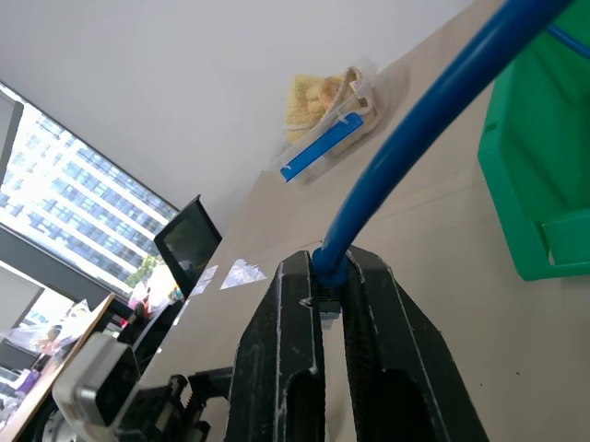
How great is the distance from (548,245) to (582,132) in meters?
0.11

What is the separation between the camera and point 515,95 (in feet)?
0.64

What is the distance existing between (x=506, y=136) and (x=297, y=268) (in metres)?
0.15

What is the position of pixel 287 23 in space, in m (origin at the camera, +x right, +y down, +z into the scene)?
(-0.006, -0.436, 0.798)

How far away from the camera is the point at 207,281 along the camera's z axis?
2.004 ft

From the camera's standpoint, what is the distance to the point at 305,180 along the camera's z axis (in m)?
0.54

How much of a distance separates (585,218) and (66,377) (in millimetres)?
282

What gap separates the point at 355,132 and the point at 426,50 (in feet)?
0.50

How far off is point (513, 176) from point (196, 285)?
1.825ft

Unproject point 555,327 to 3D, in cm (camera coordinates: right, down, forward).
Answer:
(12.4, 5.0, 16.8)

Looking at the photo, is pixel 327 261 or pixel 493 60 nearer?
pixel 493 60

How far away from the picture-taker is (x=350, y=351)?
0.236ft

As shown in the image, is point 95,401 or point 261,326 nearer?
point 261,326

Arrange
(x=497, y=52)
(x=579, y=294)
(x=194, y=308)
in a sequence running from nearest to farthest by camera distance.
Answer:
(x=497, y=52) → (x=579, y=294) → (x=194, y=308)

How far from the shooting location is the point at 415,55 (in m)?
0.52

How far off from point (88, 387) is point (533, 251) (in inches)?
9.81

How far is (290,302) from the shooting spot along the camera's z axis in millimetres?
69

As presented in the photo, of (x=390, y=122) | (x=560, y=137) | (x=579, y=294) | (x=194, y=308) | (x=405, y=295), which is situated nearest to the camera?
(x=405, y=295)

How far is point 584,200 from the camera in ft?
0.65

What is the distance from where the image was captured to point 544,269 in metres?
0.17

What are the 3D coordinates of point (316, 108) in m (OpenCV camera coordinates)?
(0.040, -0.167, 0.538)

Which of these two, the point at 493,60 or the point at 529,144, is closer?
the point at 493,60

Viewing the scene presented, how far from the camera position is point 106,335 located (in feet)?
0.77
